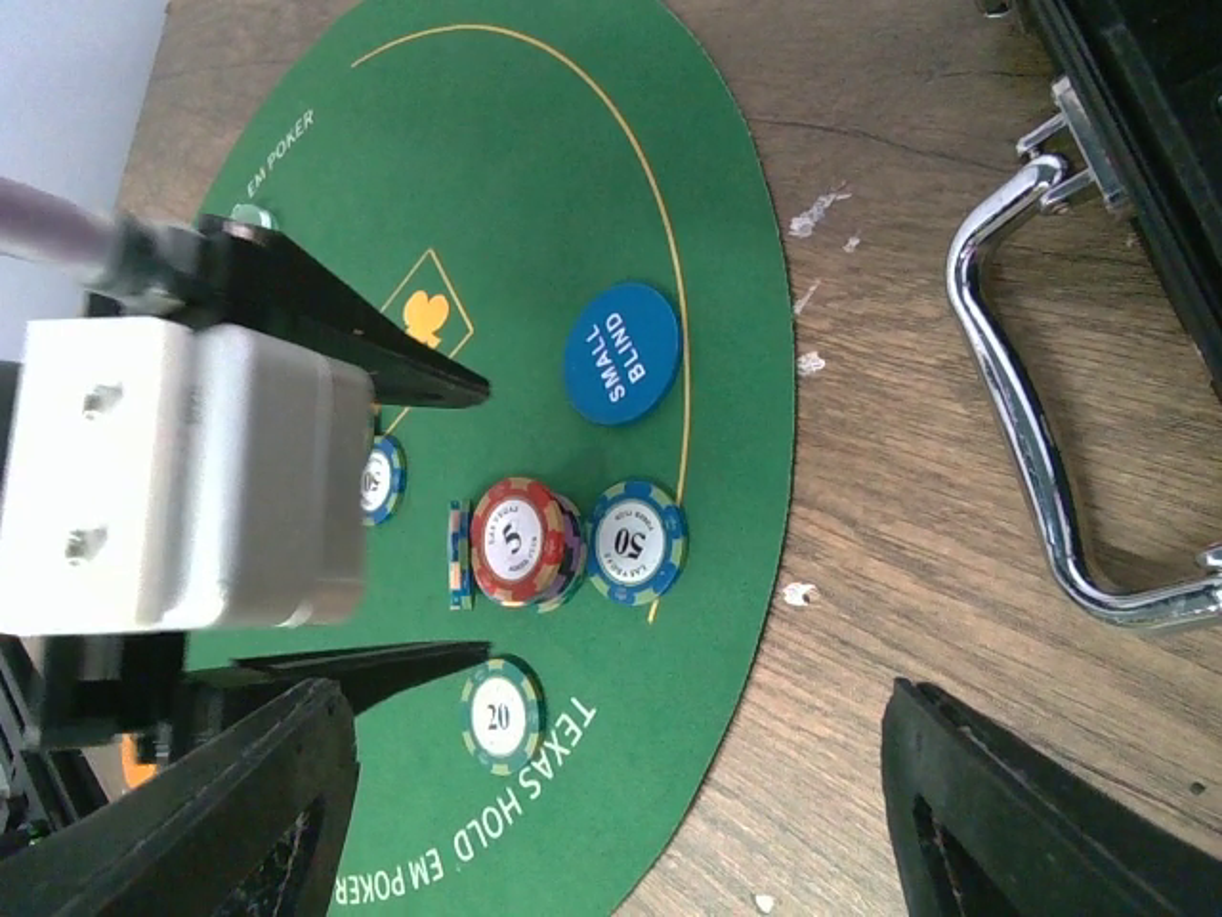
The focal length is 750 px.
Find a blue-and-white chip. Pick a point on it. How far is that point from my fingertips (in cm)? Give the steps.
Where the fingertips would meet: at (619, 727), depth: about 9.5 cm
Blue-and-white chip: at (625, 342), depth: about 25.3 cm
Ahead = object depth - fingertip depth = 25.3 - 9.5 = 15.8 cm
Right of the fingertips: about 0.5 cm
Down from the fingertips: about -7.3 cm
Distance = sqrt(ahead^2 + right^2 + down^2) = sqrt(15.8^2 + 0.5^2 + (-7.3)^2) = 17.4 cm
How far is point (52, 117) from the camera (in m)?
0.61
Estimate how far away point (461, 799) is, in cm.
27.7
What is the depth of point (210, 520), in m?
0.10
